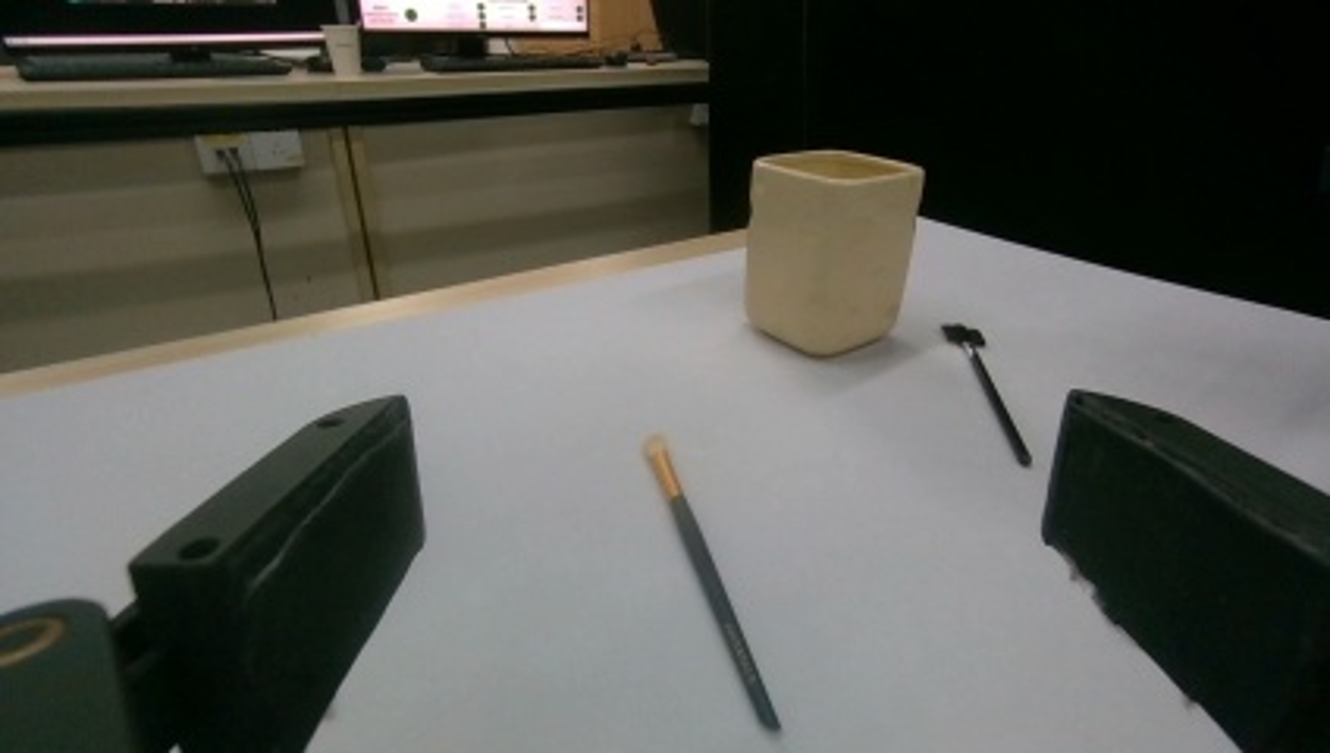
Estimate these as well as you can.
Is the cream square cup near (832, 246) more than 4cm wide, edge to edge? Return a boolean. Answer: True
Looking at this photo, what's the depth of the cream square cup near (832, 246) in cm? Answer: Estimated at 38.8cm.
